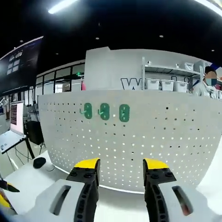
**Which lies at a shorter distance from the camera: the spot at (174, 122) or the spot at (147, 163)?**
The nearer to the camera, of the spot at (174, 122) and the spot at (147, 163), is the spot at (147, 163).

**In terms of distance to the camera, which is greater: the plate at (160, 139) or the spot at (45, 85)?**
Given the plate at (160, 139) and the spot at (45, 85), the farther one from the lens is the spot at (45, 85).

**How much distance separates the camera from the spot at (184, 88)?**
The camera depth at the spot at (184, 88) is 172.6 cm.

**Distance from camera: which is greater, the spot at (136, 105) or the spot at (115, 182)?**
Between the spot at (115, 182) and the spot at (136, 105), the one that lies farther from the camera is the spot at (115, 182).

**camera to the spot at (162, 135) distance pls**
From the lens, the spot at (162, 135) is about 21.4 cm away.

